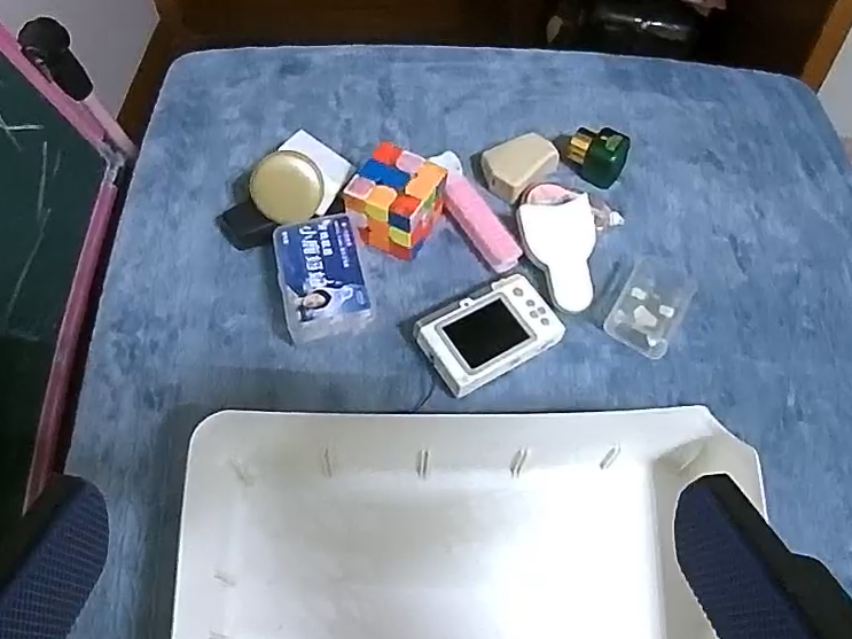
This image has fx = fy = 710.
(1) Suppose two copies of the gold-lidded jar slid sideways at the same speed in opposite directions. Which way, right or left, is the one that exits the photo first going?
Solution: left
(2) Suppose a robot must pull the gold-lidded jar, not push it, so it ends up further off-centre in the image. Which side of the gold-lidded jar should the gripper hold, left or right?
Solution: left
